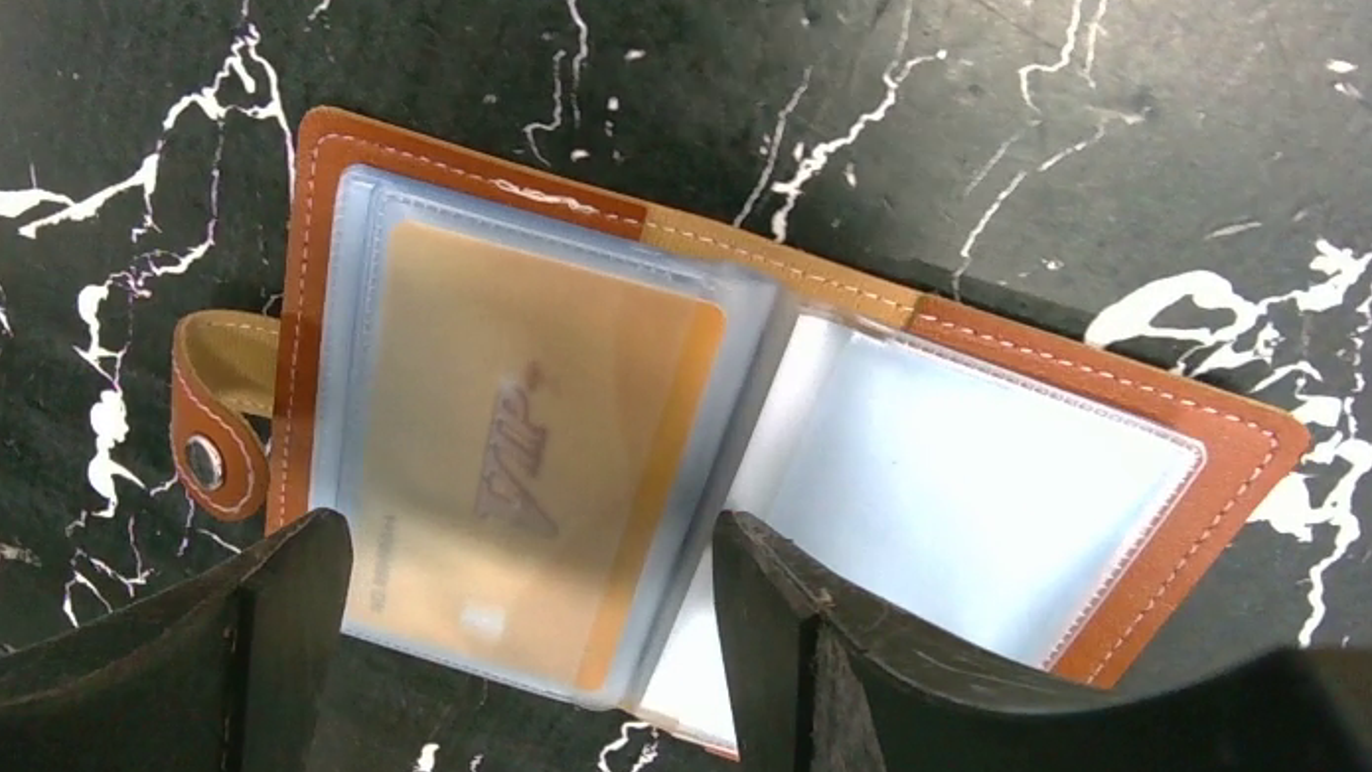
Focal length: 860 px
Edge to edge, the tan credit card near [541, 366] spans 5.4 centimetres.
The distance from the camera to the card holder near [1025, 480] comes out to 13.3 centimetres.
